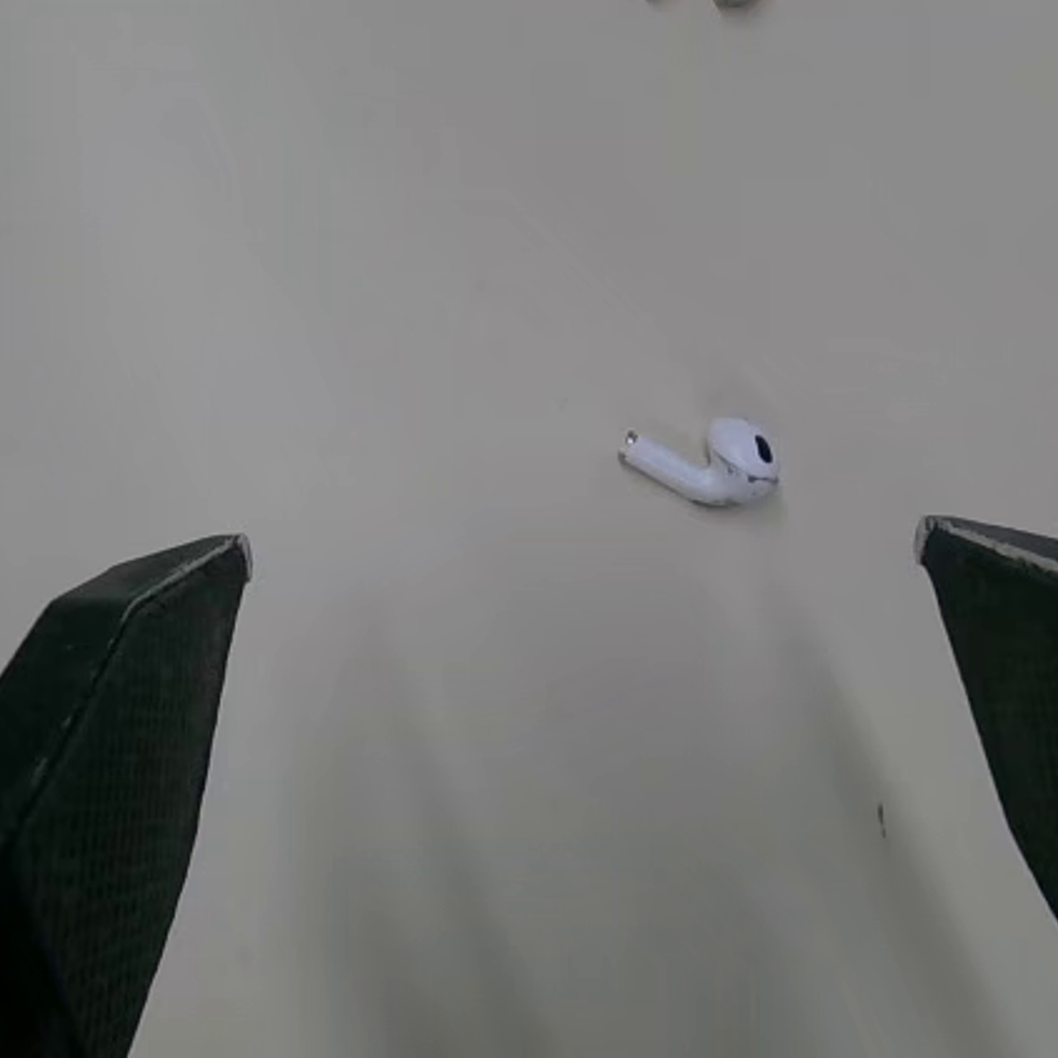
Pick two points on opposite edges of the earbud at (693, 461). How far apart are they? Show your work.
Actual span ≈ 2.9 cm
Edges: (621, 461), (776, 461)
Span in pixels = 776 − 621 = 155 px
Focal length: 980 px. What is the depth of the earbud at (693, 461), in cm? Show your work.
Depth = focal length × actual span / span in pixels = 980 × 2.9 / 155 = 18.3 cm
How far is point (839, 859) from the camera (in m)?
0.159
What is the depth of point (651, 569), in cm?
18.1
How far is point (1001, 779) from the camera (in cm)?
8.7
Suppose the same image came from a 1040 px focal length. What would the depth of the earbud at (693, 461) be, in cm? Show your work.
Depth = focal length × actual span / span in pixels = 1040 × 2.9 / 155 = 19.5 cm
